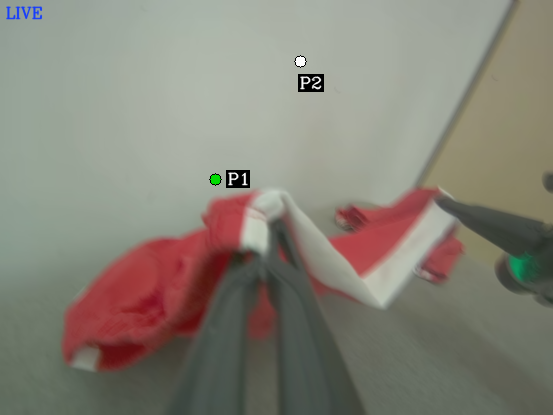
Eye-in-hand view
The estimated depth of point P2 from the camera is 51.6 cm.
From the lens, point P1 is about 51.4 cm away.
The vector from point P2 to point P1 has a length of 26.4 cm.
